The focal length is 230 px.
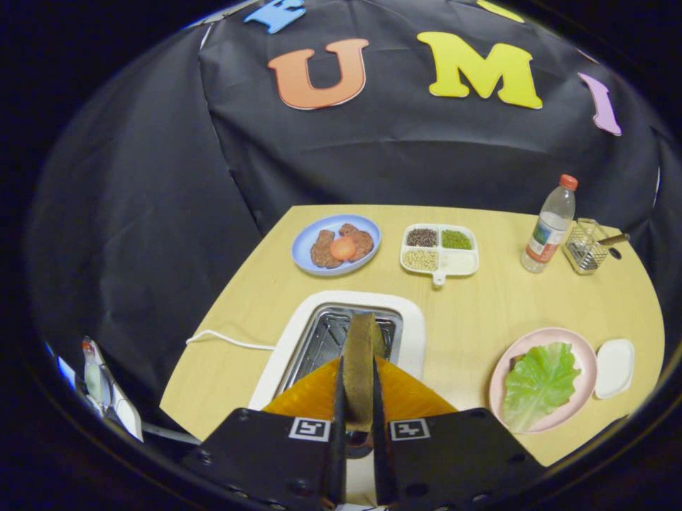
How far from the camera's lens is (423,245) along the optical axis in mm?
444

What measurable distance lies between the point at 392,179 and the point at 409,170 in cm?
6.2

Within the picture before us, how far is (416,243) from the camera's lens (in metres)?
0.46

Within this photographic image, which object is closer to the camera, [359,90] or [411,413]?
[411,413]

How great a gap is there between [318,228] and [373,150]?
0.32 m

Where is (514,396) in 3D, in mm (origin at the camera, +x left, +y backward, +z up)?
(-219, -172, -214)

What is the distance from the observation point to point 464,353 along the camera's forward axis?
0.869 ft

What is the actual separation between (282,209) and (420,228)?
1.737 feet

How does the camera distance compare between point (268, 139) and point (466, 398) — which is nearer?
point (466, 398)

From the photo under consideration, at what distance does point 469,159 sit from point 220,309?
78.9 cm

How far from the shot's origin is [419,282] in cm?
39.2

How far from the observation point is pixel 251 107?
54.1 cm

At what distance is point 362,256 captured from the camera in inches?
17.71

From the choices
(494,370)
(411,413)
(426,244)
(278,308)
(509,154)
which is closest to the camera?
(411,413)

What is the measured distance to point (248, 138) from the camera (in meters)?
0.63

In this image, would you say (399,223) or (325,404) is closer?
(325,404)

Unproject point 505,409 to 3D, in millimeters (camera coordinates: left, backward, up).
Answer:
(-201, -163, -230)

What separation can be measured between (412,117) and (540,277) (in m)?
0.58

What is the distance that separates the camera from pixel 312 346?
0.17 metres

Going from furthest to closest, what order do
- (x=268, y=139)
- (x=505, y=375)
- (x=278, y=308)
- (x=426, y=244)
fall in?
(x=268, y=139) → (x=426, y=244) → (x=278, y=308) → (x=505, y=375)

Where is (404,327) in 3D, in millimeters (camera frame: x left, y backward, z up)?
(-46, -158, -62)

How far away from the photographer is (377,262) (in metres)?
0.46

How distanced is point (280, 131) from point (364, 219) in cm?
44.1
